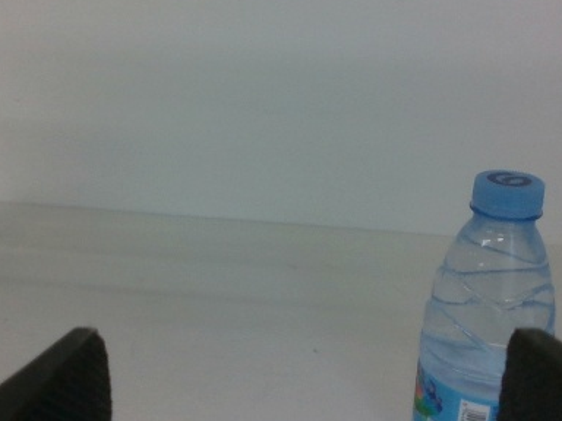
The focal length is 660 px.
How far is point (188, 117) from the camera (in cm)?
64.7
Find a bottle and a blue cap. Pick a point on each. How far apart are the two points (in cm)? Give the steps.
Bottle: pixel (491, 298), depth ≈ 31.3 cm
Blue cap: pixel (507, 199), depth ≈ 30.3 cm
Offset across the image ≈ 4.7 cm
Depth offset = 31.3 - 30.3 = 1.0 cm
Total distance = √(offset across the image² + depth offset²) = √(4.7² + 1.0²) = 4.8 cm
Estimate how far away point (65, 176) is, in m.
0.688
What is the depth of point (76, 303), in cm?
50.7
